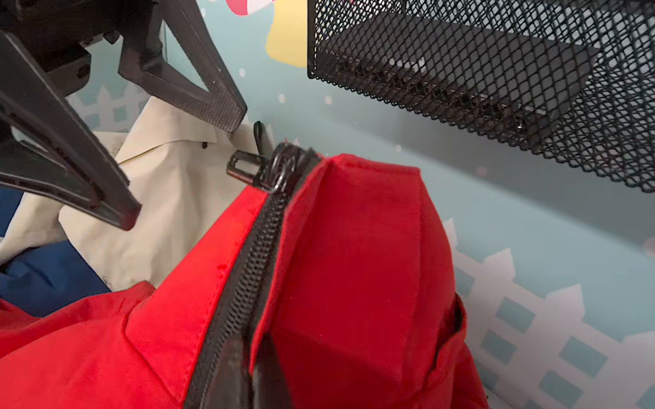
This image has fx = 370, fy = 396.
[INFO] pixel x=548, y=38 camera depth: 21 cm
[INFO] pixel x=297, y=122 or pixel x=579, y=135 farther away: pixel x=297, y=122
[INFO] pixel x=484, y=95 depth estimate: 24 cm
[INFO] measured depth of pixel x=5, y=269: 36 cm
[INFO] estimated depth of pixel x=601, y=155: 23 cm
